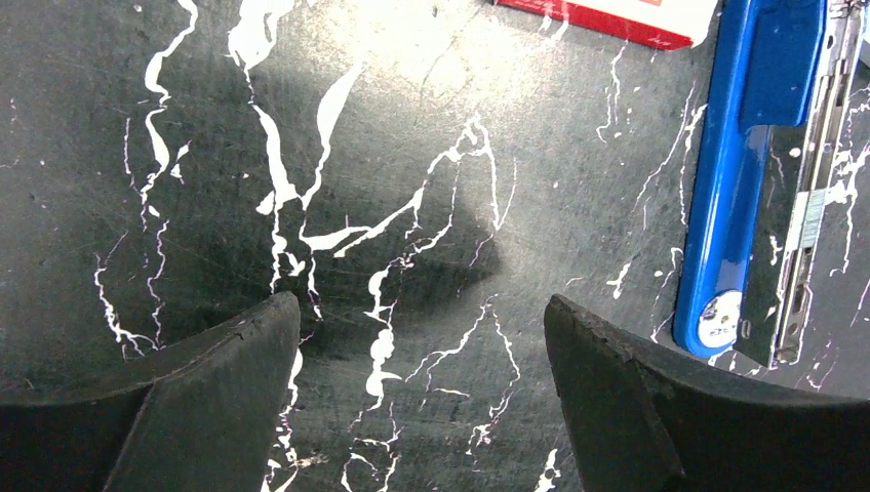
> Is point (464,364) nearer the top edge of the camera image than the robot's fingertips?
no
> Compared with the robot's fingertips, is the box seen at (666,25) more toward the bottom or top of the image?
top
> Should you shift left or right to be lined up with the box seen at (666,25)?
right
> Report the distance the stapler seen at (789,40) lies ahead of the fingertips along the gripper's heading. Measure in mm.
roughly 61 millimetres
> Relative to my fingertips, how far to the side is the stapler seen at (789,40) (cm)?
12.0 centimetres to the right
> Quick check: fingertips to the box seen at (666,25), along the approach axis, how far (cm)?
roughly 5.8 centimetres
